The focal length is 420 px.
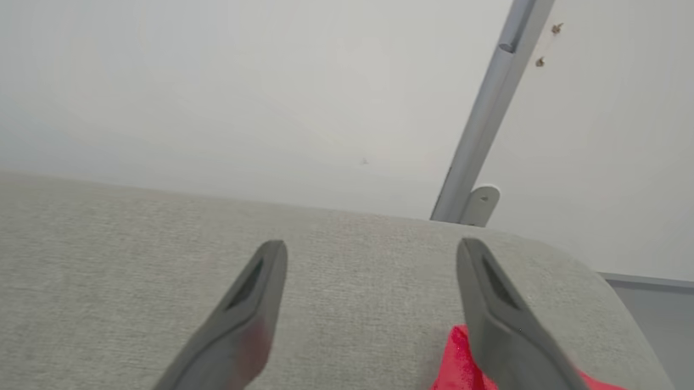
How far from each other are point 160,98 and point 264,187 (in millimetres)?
154

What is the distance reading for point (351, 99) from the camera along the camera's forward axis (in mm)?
453

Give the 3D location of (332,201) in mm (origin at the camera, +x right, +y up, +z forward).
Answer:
(-19, -8, 545)

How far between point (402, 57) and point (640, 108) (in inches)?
12.43

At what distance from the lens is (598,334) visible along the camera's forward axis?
1.065 ft

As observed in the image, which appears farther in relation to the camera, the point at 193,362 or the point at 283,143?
the point at 283,143

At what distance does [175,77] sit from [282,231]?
0.661ft

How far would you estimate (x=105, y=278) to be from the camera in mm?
280

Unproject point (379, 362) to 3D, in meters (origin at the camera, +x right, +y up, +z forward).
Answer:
(0.021, -0.106, 0.268)

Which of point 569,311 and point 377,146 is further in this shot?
point 377,146

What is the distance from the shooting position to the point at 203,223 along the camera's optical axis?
0.338 m

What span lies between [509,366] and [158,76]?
42.7 cm

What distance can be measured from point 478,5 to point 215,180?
0.347m

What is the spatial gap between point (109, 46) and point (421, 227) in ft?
1.104

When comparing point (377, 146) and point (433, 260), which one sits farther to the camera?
point (377, 146)

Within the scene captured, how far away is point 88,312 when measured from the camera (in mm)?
259

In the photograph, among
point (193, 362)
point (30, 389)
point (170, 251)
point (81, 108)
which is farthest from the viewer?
point (81, 108)

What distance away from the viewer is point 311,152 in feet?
1.614

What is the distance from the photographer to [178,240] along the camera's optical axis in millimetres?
318

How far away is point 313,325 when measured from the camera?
28.0cm

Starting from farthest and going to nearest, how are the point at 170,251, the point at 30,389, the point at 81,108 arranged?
the point at 81,108
the point at 170,251
the point at 30,389

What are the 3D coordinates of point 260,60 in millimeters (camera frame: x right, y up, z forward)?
(-86, 134, 413)

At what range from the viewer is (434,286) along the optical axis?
0.328m
